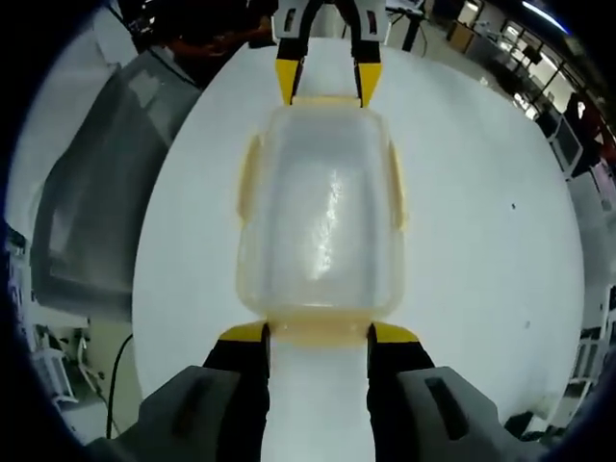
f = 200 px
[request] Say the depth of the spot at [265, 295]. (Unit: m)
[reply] Looks like 0.163 meters.
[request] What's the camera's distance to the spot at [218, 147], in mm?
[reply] Looks like 244 millimeters.
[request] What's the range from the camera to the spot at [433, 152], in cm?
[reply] The depth is 24.8 centimeters.
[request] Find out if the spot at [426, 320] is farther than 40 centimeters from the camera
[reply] No
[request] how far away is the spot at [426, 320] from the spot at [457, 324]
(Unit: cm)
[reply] I get 5.0 centimeters.
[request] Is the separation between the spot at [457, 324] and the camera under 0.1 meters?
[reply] No
